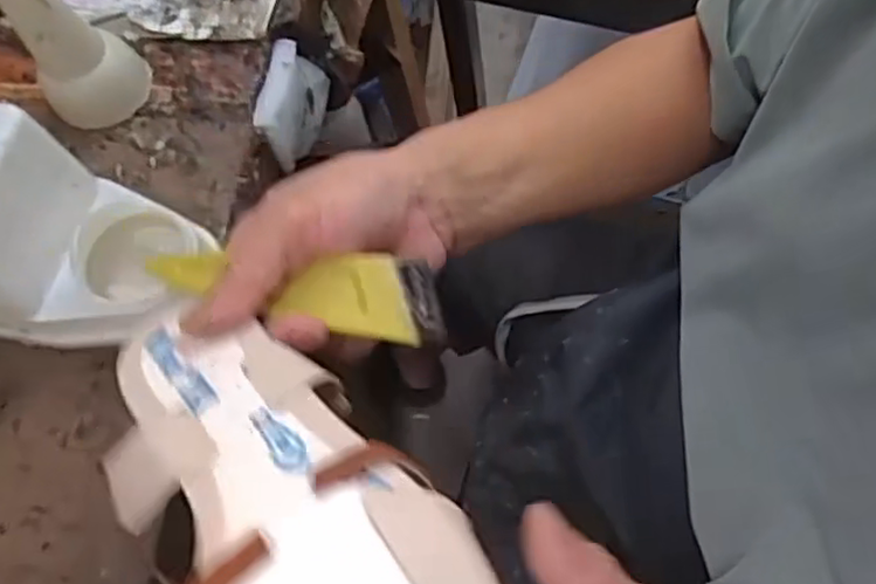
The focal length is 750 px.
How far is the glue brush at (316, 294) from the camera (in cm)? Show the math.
Edges: (147, 259), (442, 319)
Physical span across the line of sight ≈ 12.6 cm
Span in the image = √((442 − 147)² + (319 − 259)²) = 301 px
Distance from the camera = focal length × physical span / span in the image = 750 × 12.6 / 301 = 31.4 cm
